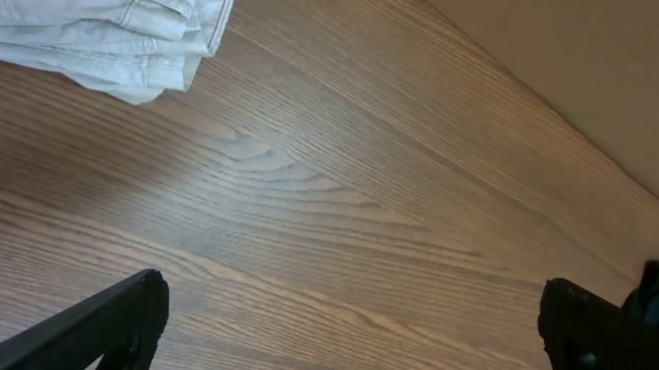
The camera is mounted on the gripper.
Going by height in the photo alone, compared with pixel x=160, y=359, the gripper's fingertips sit higher.
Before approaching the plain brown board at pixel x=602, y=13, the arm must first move 25 centimeters to the right and 3 centimeters up.
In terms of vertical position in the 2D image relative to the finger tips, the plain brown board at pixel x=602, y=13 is further up.
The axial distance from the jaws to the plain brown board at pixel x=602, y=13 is 34 centimeters.
